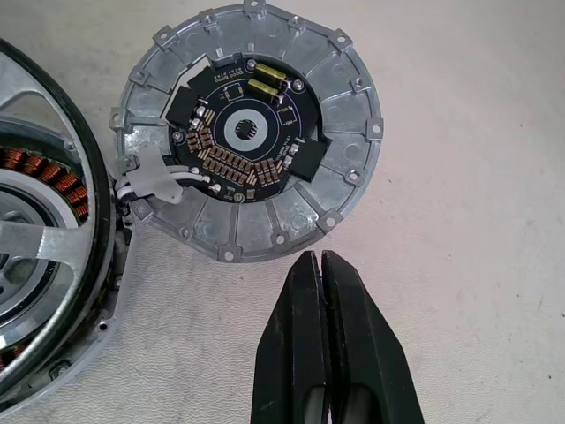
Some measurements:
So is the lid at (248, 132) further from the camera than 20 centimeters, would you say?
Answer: no
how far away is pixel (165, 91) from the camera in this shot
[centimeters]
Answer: Pixel (165, 91) sits about 11.8 centimeters away.
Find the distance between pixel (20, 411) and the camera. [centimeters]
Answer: Its depth is about 10.8 centimeters.
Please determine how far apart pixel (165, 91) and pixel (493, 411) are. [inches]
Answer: 8.3 inches
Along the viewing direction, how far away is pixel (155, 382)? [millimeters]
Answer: Close to 123 millimeters.
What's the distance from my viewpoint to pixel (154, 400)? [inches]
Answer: Maybe 4.8 inches.
